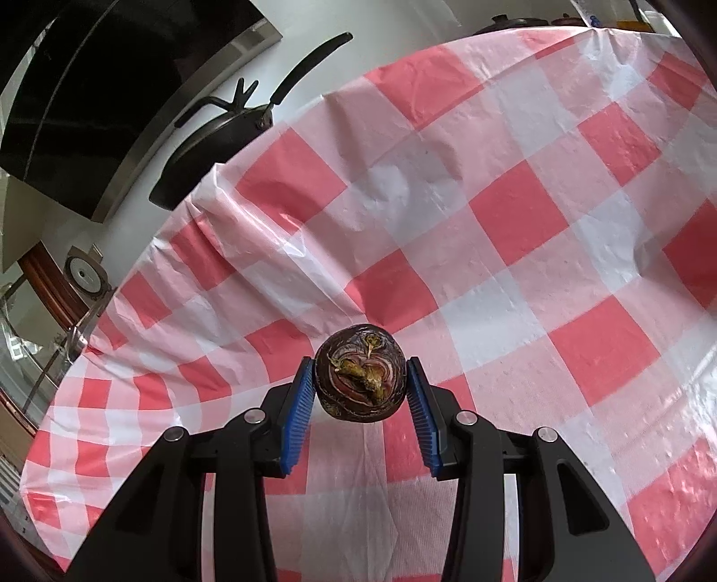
Input: Work out how far pixel <296, 161> is from the camera's viewpoint. Measure in m. Return JSON.
Output: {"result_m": 0.156}
Input: Work out how far pixel <334, 100> is from the camera's viewpoint. Measure in m. Return JSON.
Output: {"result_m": 0.135}
Input: Work out how far pixel <382, 442> is from the camera's viewpoint. Measure in m. Return JSON.
Output: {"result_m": 0.148}
Input: Work out how far pixel <171, 404> is from the camera's viewpoint. Measure in m. Return JSON.
Output: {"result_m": 0.280}
Input: Work out how far pixel <213, 251> is from the camera's viewpoint. Measure in m. Return JSON.
Output: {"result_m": 0.187}
Input: Work out how far pixel <384, 171> is from the camera's viewpoint. Measure in m. Return JSON.
Output: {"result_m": 0.158}
Input: Depth reading at pixel <394, 484> in m? Return JSON.
Output: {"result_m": 0.123}
